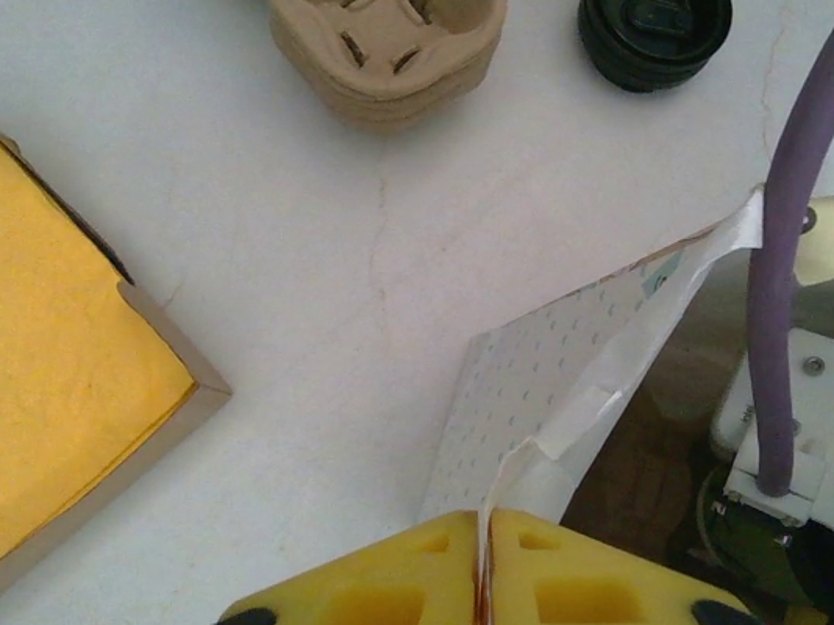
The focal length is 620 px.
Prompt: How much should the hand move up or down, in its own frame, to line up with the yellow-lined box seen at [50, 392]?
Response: 87 mm down

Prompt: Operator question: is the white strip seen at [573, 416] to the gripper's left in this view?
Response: no

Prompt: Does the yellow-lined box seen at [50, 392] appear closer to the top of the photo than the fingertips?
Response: yes

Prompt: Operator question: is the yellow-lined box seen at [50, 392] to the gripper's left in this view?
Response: yes

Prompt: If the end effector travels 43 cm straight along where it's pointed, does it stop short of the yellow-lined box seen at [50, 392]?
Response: no

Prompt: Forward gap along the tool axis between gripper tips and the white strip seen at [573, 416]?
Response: 17 mm

